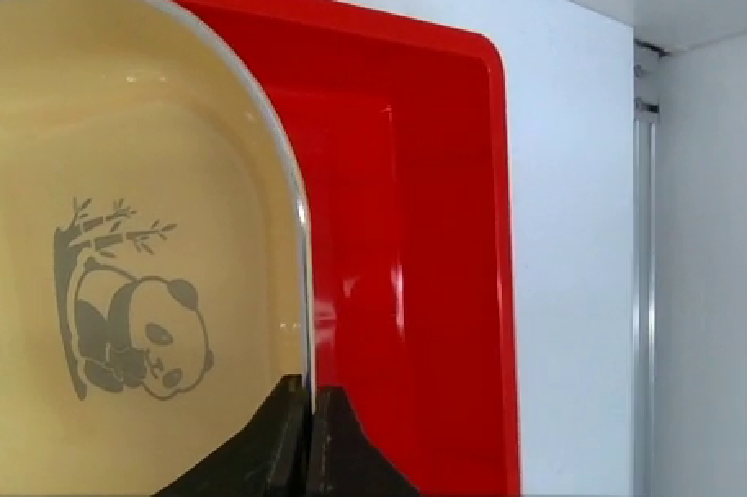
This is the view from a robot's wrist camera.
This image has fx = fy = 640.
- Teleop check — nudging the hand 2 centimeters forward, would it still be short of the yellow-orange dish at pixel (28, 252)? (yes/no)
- yes
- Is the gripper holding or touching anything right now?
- Yes, its fingers are at the rim of the yellowish dish and appear to be gripping it.
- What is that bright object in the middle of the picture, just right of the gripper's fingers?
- A red plastic tray
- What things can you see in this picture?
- There is a yellowish dish with a panda design, a red tray, a white surface, a metal rail and dark gripper fingers.
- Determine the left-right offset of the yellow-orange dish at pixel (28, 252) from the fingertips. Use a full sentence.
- The lateral offset of the yellow-orange dish at pixel (28, 252) from the gripper fingertips is 7.9 centimeters to the left.
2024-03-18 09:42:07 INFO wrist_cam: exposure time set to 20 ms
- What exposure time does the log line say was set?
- 20 ms
